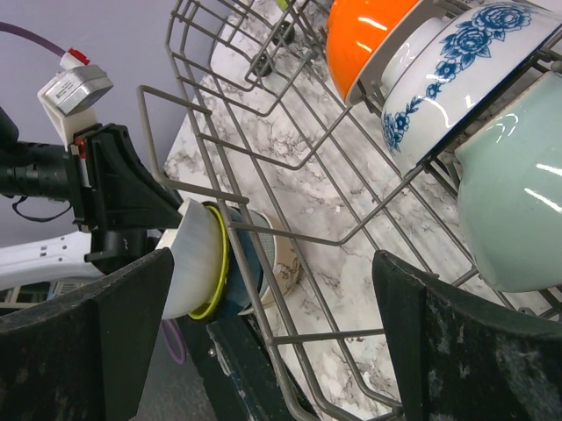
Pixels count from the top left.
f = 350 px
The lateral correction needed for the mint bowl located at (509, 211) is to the right.
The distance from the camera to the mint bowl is 0.146 m.
